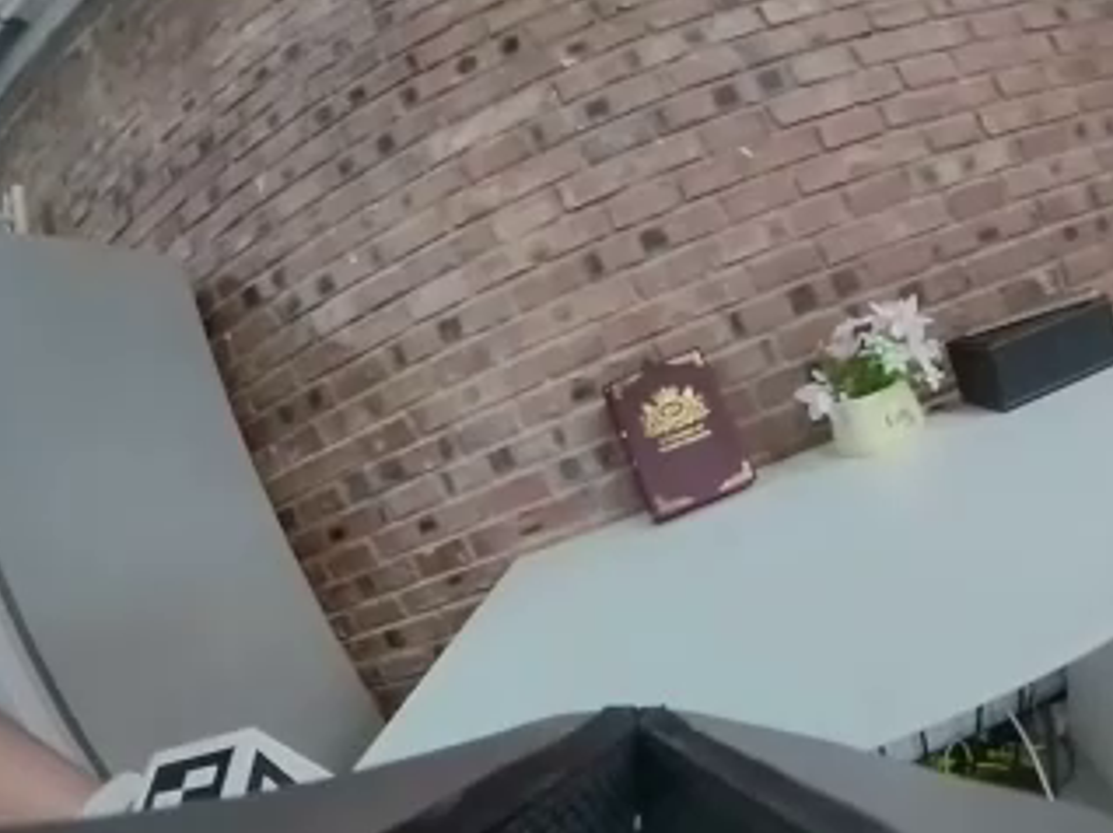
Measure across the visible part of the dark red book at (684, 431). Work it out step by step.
Actual size ≈ 15.7 cm
Endpoints: (627, 456), (727, 414)
Size in pixels = sqrt((727 - 627)^2 + (456 - 414)^2) = 108 px
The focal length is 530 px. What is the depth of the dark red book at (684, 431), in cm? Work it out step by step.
Distance = focal length * actual size / size in pixels = 530 * 15.7 / 108 = 77.0 cm
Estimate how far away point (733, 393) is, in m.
0.833
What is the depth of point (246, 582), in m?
0.720
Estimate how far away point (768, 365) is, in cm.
82.2
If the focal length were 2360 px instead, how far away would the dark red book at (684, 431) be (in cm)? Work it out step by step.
Distance = focal length * actual size / size in pixels = 2360 * 15.7 / 108 = 343.1 cm
